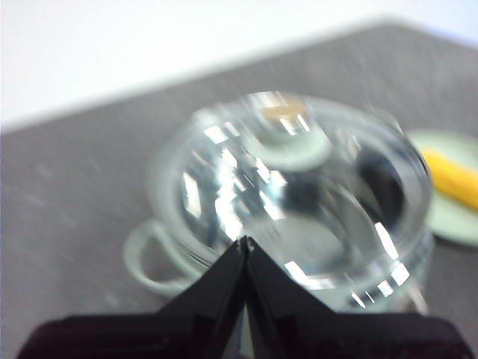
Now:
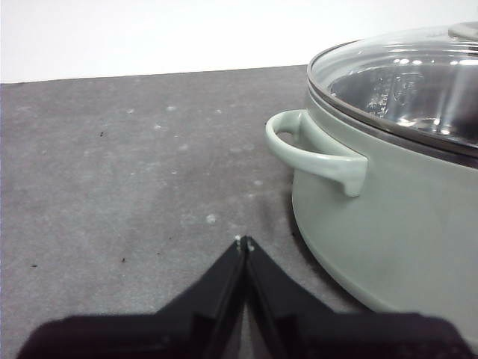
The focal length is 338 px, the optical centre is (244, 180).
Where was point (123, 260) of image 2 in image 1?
out of view
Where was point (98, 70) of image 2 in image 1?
out of view
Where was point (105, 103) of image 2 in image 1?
out of view
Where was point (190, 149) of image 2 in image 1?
[74, 222]
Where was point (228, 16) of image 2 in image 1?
[81, 56]
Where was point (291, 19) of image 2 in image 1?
[145, 47]
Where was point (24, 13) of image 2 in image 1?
out of view
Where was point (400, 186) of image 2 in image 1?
hidden
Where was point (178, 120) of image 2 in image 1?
[55, 187]
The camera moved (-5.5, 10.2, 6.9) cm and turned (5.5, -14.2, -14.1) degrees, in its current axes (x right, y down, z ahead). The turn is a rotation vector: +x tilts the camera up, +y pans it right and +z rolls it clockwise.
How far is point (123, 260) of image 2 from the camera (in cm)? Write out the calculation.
In image 1: out of view, so can't triangulate
Estimated depth ≈ 28.6 cm
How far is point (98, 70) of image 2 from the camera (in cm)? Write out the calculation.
In image 1: out of view, so can't triangulate
Estimated depth ≈ 71.2 cm
